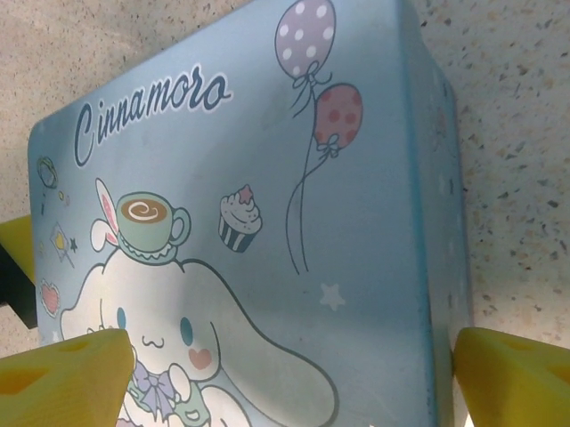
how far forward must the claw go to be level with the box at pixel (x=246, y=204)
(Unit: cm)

The box at pixel (x=246, y=204) is 1.0 cm ahead.

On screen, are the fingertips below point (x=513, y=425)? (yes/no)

No.

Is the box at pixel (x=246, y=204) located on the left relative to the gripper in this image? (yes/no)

yes

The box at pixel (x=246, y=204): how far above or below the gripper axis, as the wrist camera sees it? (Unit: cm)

Offset is 3.7 cm up.

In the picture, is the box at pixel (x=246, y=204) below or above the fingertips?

In the picture, the box at pixel (x=246, y=204) is above the fingertips.

